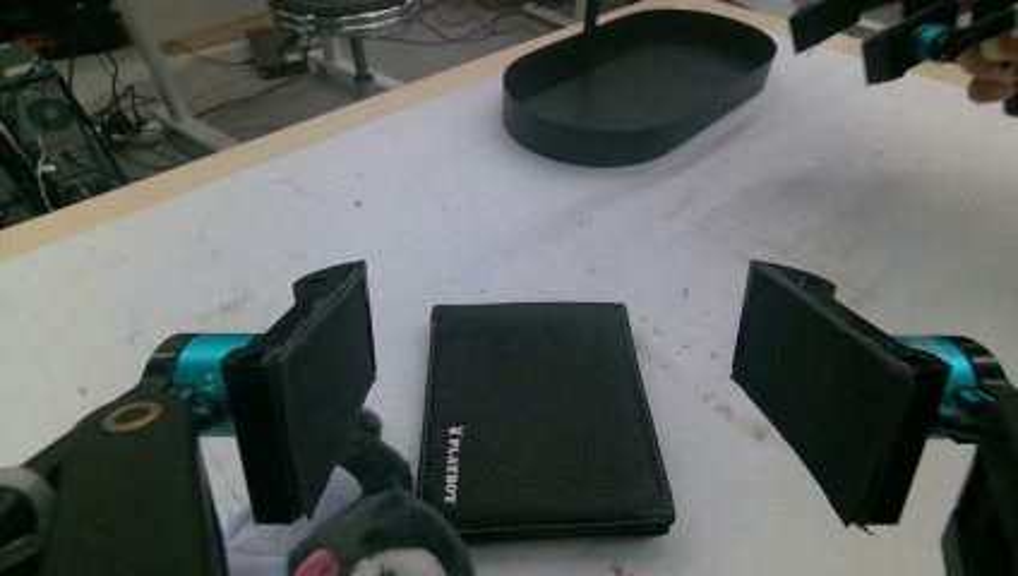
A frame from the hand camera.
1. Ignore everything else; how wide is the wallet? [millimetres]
94
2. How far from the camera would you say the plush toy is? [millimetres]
144
